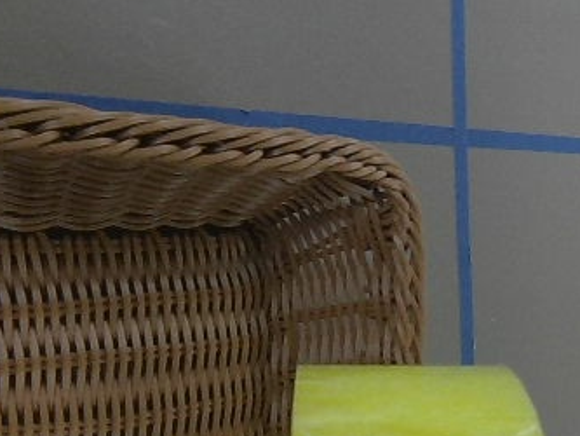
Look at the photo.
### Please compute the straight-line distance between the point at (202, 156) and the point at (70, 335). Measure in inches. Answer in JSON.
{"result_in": 3.3}

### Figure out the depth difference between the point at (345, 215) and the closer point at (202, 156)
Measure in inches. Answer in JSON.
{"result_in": 2.0}

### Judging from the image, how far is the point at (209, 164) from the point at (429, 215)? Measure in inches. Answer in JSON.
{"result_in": 6.8}

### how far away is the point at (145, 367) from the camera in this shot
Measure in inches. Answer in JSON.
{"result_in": 12.2}

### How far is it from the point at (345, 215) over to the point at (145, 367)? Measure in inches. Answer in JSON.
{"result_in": 3.8}

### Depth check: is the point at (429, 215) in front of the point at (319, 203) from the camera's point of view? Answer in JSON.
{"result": false}

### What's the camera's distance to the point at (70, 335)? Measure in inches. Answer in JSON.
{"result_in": 11.6}

